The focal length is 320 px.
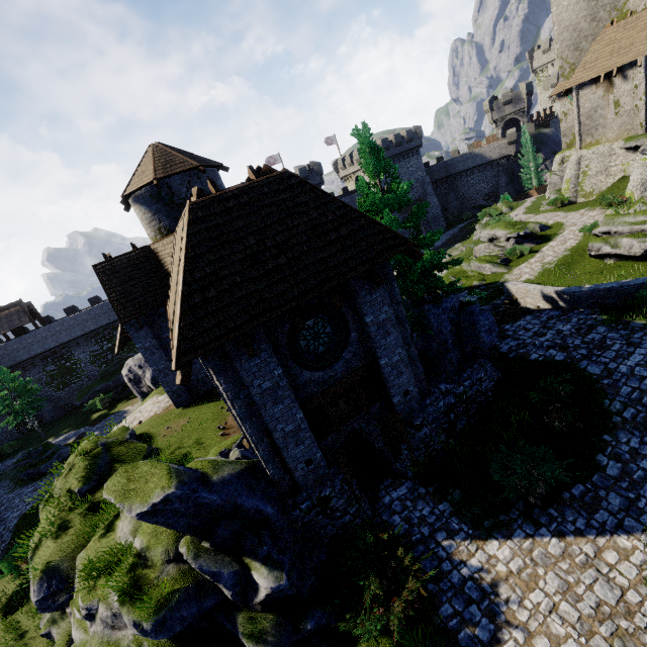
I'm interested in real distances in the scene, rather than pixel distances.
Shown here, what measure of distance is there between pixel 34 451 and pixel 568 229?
48.5m

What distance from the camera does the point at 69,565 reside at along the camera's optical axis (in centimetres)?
1088

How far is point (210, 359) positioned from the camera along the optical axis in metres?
7.88

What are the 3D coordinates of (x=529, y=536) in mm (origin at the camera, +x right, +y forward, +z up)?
(5520, 8680, -5710)

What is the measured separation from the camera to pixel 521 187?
53312mm

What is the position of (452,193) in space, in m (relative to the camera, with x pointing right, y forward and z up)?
(23.71, 59.50, 23.89)

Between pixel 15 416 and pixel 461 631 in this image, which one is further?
pixel 15 416

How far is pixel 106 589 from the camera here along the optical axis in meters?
8.80

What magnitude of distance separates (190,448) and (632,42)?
43052 mm

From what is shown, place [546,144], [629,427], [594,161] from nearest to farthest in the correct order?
1. [629,427]
2. [594,161]
3. [546,144]

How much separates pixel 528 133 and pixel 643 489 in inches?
2129

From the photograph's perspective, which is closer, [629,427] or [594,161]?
[629,427]

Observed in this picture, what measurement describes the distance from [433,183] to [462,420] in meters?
56.9

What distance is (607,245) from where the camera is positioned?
19.8 meters

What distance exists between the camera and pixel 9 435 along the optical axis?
39.0 metres

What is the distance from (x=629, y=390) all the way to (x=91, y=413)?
44139 mm

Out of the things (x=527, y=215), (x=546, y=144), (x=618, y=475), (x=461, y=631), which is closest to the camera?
(x=461, y=631)

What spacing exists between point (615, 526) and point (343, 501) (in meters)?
7.04

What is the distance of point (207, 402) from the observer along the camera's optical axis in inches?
733

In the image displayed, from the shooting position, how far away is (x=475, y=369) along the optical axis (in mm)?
11938

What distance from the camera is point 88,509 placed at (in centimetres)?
1261

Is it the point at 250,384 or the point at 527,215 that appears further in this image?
the point at 527,215

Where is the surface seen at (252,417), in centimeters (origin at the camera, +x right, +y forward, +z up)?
(-190, 862, -249)
